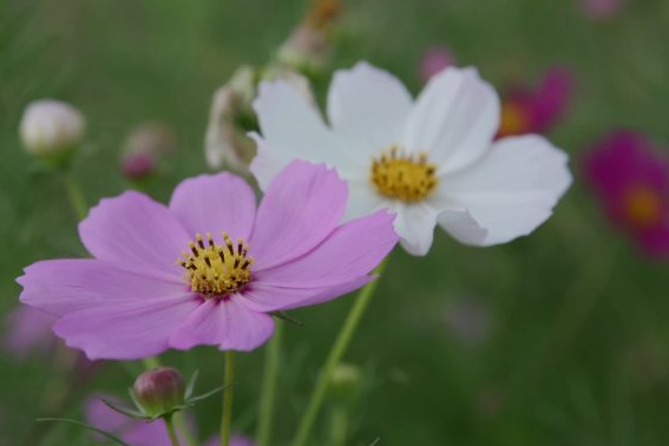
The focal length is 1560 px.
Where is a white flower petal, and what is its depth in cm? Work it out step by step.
Location: (506, 190)
Endpoints: (443, 224), (566, 156)
Span in pixels = sqrt((566 - 443)^2 + (224 - 156)^2) = 141 px
Physical span ≈ 2.9 cm
Depth = focal length * physical span / span in pixels = 1560 * 2.9 / 141 = 32.1 cm
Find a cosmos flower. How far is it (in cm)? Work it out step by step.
Location: (205, 263)
Endpoints: (25, 302), (389, 221)
Span in pixels = sqrt((389 - 25)^2 + (302 - 221)^2) = 373 px
Physical span ≈ 7.0 cm
Depth = focal length * physical span / span in pixels = 1560 * 7.0 / 373 = 29.3 cm
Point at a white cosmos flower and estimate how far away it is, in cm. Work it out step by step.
Location: (417, 155)
Endpoints: (254, 107), (563, 192)
Span in pixels = sqrt((563 - 254)^2 + (192 - 107)^2) = 320 px
Physical span ≈ 6.8 cm
Depth = focal length * physical span / span in pixels = 1560 * 6.8 / 320 = 33.1 cm
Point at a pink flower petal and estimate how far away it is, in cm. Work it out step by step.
Location: (89, 286)
Endpoints: (17, 281), (188, 289)
Span in pixels = sqrt((188 - 17)^2 + (289 - 281)^2) = 171 px
Physical span ≈ 3.1 cm
Depth = focal length * physical span / span in pixels = 1560 * 3.1 / 171 = 28.3 cm
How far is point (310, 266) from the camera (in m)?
0.288
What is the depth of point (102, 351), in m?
0.264
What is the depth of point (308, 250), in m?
0.289
